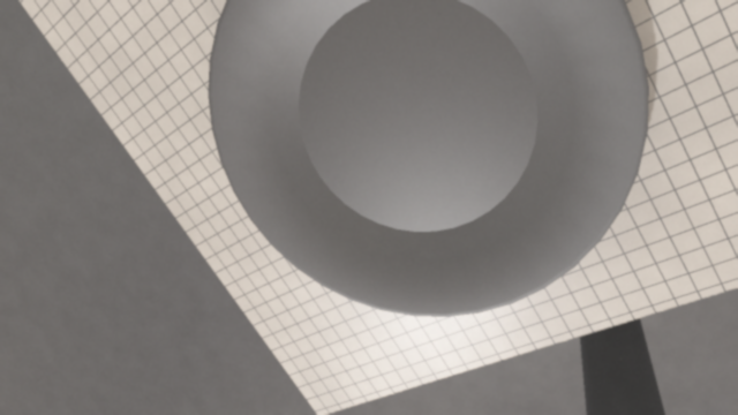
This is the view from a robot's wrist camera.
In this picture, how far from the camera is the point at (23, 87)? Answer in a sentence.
The point at (23, 87) lies at roughly 128.0 centimeters from the camera.
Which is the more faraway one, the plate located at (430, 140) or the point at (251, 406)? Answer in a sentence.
Comparing the point at (251, 406) and the plate located at (430, 140), the more distant object is the point at (251, 406).
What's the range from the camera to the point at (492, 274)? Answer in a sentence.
The point at (492, 274) is at a depth of 35.8 centimeters.
